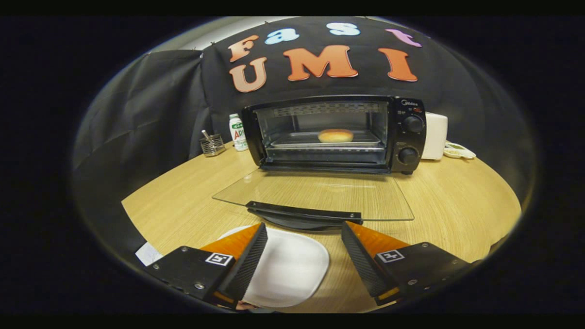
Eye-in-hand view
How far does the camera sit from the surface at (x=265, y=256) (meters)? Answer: 0.15 meters
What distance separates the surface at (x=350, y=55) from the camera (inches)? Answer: 22 inches
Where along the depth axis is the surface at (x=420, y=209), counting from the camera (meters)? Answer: 0.18 meters
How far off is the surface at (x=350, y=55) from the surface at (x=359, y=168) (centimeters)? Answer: 73 centimeters
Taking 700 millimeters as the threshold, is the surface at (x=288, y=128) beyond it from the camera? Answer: no
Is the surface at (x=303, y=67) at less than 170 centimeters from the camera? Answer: yes
